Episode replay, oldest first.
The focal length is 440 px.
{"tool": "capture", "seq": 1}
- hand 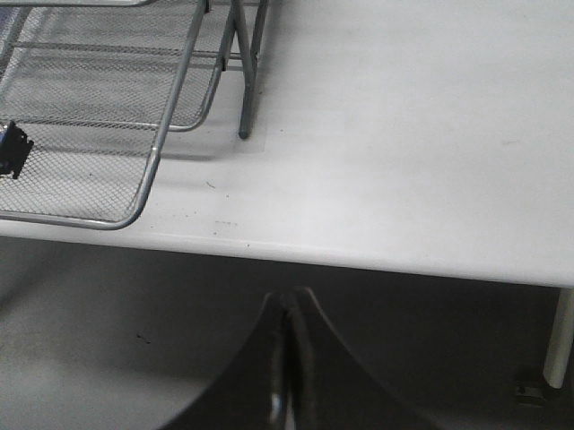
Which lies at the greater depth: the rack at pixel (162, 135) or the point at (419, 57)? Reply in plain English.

Depth comparison of the rack at pixel (162, 135) and the point at (419, 57): the farther is the point at (419, 57).

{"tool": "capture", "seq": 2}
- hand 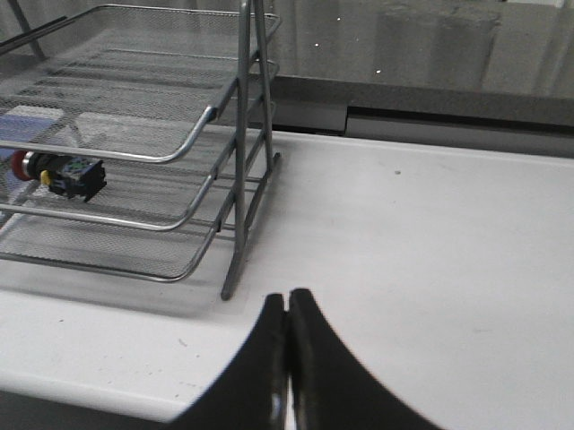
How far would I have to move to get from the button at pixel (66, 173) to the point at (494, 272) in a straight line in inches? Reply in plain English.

Straight-line distance, the button at pixel (66, 173) to the point at (494, 272): 17.2 inches.

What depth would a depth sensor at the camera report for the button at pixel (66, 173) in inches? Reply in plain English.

The button at pixel (66, 173) lies at roughly 15.3 inches from the camera.

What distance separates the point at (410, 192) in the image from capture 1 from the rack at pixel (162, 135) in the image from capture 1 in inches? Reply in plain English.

The estimated distance from the rack at pixel (162, 135) in the image from capture 1 to the point at (410, 192) in the image from capture 1 is 8.5 inches.

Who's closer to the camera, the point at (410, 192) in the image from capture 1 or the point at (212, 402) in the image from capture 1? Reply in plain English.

Looking at the point at (410, 192) in the image from capture 1 and the point at (212, 402) in the image from capture 1, the camera sits closer to the point at (212, 402) in the image from capture 1.

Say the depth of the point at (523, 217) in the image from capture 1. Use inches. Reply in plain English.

The camera is separated from the point at (523, 217) in the image from capture 1 by 14.5 inches.

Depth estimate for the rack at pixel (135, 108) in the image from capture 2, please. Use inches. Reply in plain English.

From where the picture was taken, the rack at pixel (135, 108) in the image from capture 2 is about 16.7 inches away.

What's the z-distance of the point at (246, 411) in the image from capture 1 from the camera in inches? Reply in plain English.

From the lens, the point at (246, 411) in the image from capture 1 is about 2.5 inches away.

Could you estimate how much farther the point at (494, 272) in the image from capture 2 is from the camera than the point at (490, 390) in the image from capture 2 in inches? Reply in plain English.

The distance from the camera to the point at (494, 272) in the image from capture 2 exceeds that to the point at (490, 390) in the image from capture 2 by 4.3 inches.

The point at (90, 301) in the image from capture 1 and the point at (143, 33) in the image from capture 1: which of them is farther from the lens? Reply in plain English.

Of the point at (90, 301) in the image from capture 1 and the point at (143, 33) in the image from capture 1, the one sitting further away is the point at (90, 301) in the image from capture 1.

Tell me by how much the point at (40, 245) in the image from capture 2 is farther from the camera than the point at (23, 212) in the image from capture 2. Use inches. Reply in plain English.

Behind the point at (23, 212) in the image from capture 2, at a greater camera distance, sits the point at (40, 245) in the image from capture 2, by 3.4 inches.

